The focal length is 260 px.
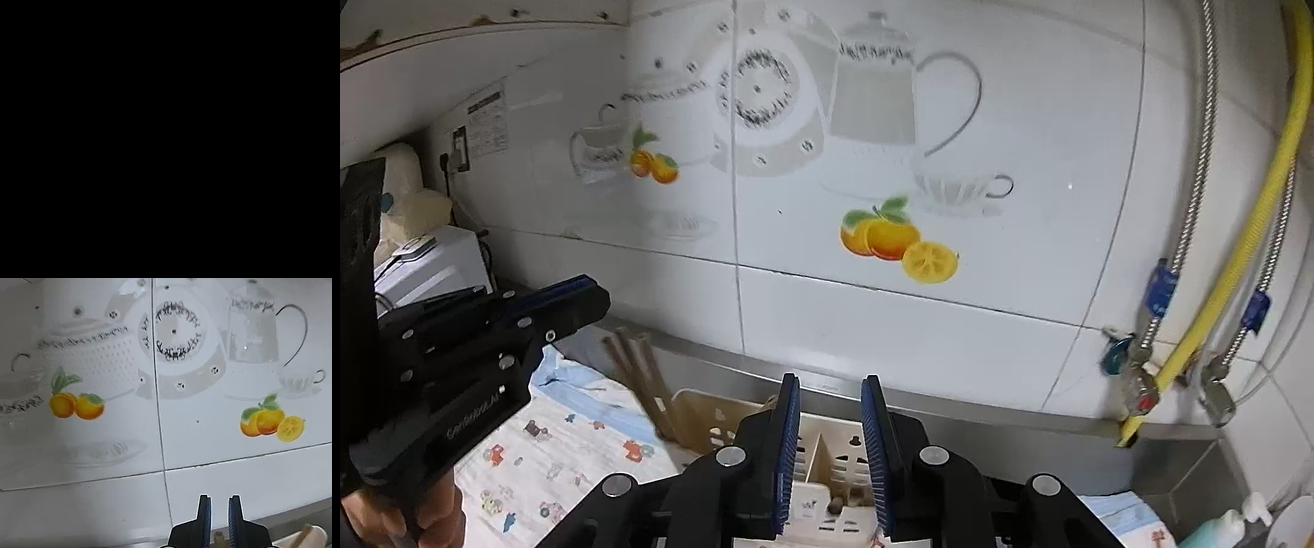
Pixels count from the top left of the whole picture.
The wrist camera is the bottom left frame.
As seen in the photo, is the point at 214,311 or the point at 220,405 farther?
the point at 220,405

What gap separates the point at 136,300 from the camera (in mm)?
259

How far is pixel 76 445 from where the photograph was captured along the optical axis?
11.46 inches

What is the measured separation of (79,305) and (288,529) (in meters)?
0.42

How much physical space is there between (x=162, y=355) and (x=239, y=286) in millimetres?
122

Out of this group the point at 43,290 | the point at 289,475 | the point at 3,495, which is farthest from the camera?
the point at 289,475

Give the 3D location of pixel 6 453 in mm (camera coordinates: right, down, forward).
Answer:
(-209, 45, 281)

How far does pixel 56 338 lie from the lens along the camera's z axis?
10.19 inches

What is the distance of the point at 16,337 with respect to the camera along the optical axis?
25.1 centimetres

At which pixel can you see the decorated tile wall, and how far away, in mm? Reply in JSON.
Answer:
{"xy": [174, 344], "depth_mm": 277}

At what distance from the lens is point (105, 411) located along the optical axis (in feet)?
0.94

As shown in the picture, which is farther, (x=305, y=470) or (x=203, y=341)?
(x=305, y=470)

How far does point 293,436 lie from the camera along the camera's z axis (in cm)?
32.4

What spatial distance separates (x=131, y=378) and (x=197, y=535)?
8.48 inches

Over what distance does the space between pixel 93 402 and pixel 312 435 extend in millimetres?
300

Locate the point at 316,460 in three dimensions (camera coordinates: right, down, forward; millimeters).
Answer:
(230, 71, 340)

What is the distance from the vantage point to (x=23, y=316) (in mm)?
246

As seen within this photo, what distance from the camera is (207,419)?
0.30 m
